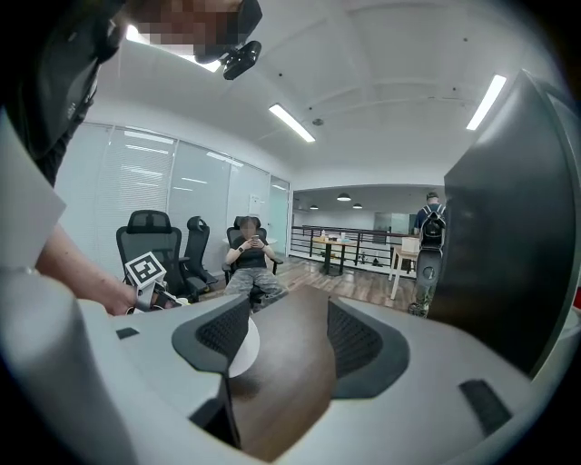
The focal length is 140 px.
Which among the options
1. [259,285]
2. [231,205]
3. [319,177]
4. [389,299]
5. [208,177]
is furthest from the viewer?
[319,177]

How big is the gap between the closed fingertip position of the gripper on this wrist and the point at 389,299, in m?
2.415

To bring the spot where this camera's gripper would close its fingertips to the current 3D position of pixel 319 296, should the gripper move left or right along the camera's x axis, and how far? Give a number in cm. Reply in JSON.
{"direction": "right", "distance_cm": 14.0}

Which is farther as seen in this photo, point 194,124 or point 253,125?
point 253,125

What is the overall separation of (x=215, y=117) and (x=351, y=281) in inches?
167.81

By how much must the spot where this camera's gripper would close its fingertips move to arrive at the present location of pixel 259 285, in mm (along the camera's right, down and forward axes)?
(-303, 492, 1154)

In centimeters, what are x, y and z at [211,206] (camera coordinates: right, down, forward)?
(-147.5, -42.8, 230.1)

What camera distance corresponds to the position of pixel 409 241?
1.743 m

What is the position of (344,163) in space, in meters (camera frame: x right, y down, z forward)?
(1.395, -1.742, 3.230)

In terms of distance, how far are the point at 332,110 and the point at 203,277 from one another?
3948 mm

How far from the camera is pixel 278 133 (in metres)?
3.143

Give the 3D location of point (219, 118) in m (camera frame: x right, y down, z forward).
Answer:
(-1.462, -2.271, 2.142)

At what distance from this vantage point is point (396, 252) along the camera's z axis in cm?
199.5

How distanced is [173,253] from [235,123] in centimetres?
298.4

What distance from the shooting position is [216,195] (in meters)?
2.372

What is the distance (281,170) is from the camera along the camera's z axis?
379.9 cm

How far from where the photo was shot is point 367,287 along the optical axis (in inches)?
85.28

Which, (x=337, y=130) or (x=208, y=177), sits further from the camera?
(x=337, y=130)

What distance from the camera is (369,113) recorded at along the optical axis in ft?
7.539

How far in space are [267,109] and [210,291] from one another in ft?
12.095

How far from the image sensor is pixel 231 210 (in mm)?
2641

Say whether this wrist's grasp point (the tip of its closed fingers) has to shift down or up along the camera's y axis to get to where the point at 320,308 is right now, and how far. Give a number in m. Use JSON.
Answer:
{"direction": "down", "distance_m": 0.267}

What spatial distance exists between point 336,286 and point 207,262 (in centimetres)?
238.9

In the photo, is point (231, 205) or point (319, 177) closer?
point (231, 205)

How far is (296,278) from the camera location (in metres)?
2.593

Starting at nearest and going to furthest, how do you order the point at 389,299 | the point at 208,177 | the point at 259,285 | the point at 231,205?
1. the point at 259,285
2. the point at 389,299
3. the point at 208,177
4. the point at 231,205

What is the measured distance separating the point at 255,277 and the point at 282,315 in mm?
940
